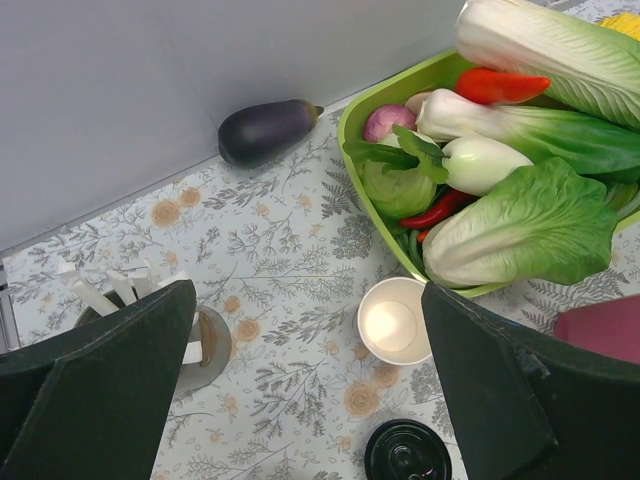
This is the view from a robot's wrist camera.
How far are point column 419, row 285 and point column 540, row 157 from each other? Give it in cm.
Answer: 18.8 centimeters
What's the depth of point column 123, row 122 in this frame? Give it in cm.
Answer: 45.7 centimeters
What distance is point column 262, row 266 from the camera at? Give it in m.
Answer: 0.514 meters
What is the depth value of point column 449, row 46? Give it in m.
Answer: 0.586 meters
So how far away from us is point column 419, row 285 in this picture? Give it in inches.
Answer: 16.0 inches
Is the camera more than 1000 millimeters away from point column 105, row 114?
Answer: no
